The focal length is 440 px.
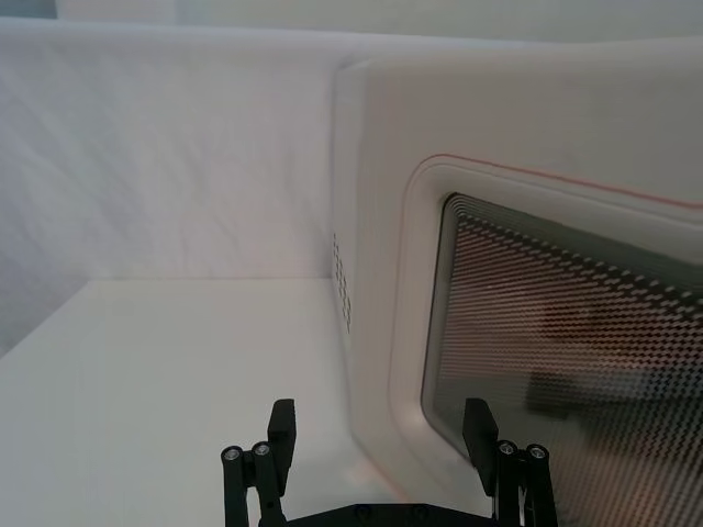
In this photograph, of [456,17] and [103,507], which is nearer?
[103,507]

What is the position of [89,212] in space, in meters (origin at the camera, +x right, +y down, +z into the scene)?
(-0.317, -0.061, 0.516)

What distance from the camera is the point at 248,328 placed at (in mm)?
454

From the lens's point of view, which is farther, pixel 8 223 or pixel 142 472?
pixel 8 223

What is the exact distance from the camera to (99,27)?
44.4 cm

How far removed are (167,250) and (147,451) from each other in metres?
0.29

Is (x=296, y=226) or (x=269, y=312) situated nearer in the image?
(x=269, y=312)

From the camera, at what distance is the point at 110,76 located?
459mm

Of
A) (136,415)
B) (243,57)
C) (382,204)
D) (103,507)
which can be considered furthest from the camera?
(243,57)

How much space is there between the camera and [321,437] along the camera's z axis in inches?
12.64

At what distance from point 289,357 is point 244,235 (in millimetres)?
195

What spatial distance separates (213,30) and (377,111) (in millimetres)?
346

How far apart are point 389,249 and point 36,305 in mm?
546

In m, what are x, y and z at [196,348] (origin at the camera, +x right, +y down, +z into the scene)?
(-0.152, 0.081, 0.416)

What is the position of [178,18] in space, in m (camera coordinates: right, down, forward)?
(-0.210, -0.292, 0.512)

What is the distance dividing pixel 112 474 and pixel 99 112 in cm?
37.8

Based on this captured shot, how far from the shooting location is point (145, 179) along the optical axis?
19.89 inches

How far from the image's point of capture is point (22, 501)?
0.26m

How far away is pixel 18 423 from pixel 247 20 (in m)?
0.48

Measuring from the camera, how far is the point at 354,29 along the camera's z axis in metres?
0.55

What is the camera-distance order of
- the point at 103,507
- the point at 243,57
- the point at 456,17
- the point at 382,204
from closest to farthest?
the point at 382,204
the point at 103,507
the point at 243,57
the point at 456,17

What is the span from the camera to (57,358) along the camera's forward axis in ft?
1.27

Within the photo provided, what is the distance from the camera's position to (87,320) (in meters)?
0.45
